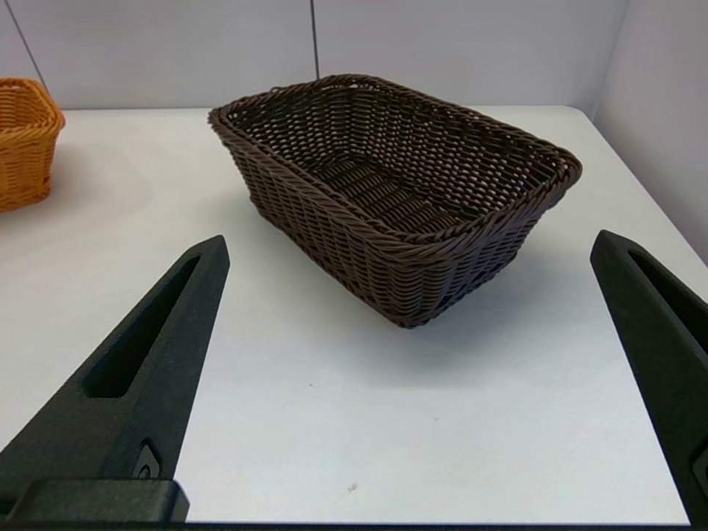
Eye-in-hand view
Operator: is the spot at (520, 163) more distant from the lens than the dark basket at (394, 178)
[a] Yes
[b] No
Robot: [b]
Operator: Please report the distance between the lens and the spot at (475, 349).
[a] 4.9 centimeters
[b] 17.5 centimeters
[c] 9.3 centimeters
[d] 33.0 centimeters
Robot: [d]
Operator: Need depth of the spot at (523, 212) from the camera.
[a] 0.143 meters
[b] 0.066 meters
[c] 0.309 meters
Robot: [c]
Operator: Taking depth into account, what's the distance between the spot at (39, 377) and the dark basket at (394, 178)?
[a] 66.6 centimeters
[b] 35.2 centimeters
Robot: [b]
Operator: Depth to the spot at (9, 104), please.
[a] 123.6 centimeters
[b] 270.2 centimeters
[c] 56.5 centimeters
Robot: [c]
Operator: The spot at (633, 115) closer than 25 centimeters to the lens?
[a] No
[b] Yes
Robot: [a]
